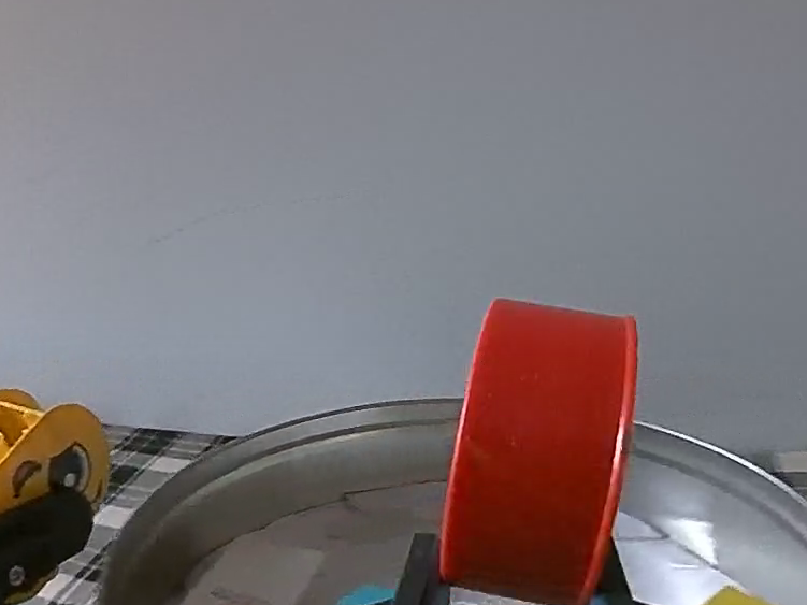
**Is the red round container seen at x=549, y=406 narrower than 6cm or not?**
Yes.

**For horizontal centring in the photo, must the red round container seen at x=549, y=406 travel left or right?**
Left.

